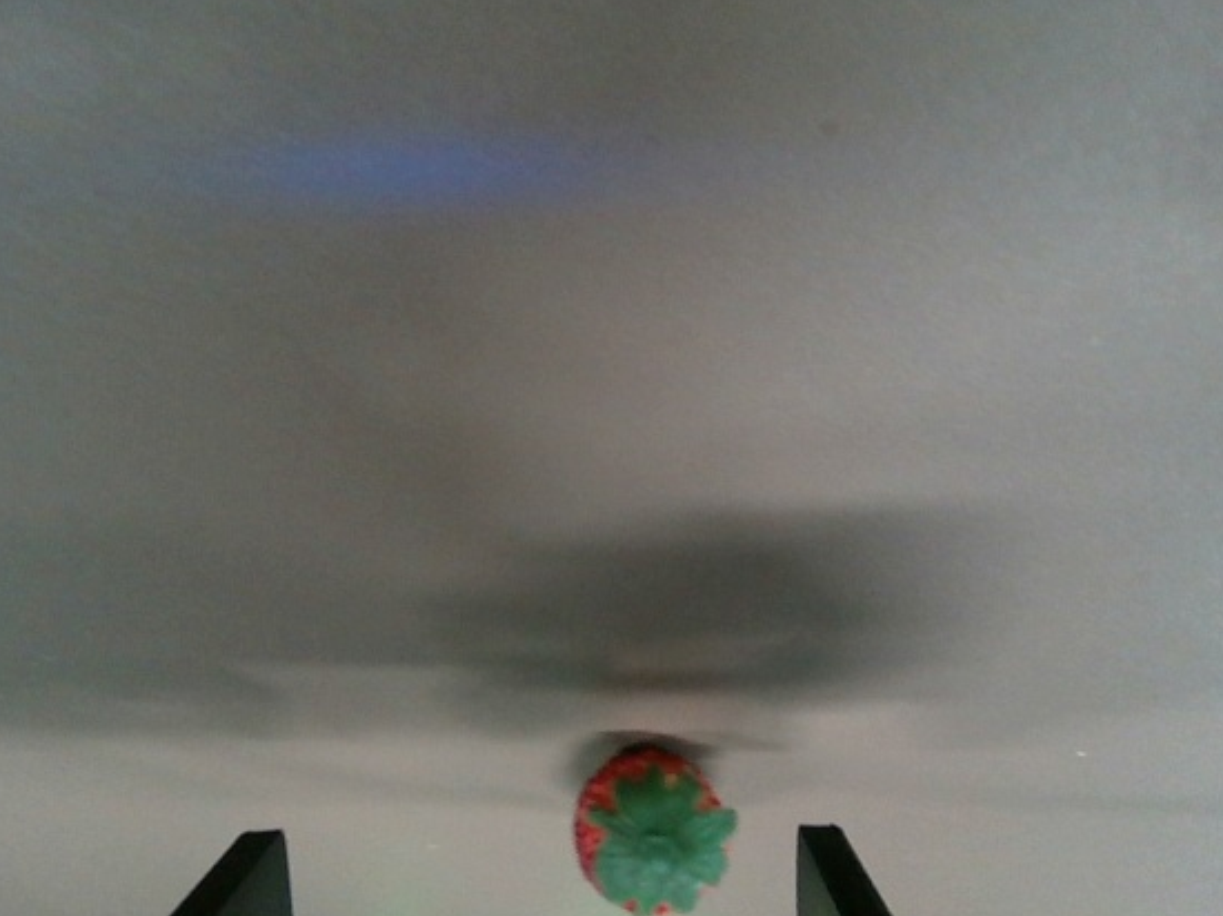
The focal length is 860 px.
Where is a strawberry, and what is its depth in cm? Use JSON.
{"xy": [652, 828], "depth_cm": 16.2}
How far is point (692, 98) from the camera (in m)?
0.089
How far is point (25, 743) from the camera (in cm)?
18.9
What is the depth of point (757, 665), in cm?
15.6
